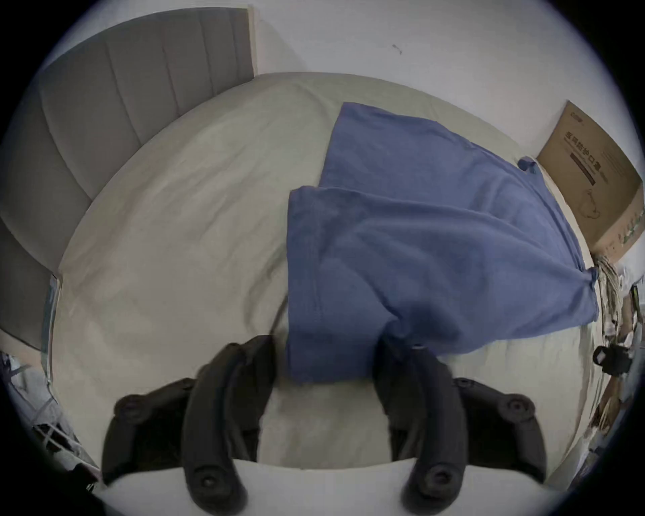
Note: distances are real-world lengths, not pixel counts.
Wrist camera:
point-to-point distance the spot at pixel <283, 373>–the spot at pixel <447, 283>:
6.2 inches
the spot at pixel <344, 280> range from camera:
5.7 inches
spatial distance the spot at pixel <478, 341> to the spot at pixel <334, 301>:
5.6 inches
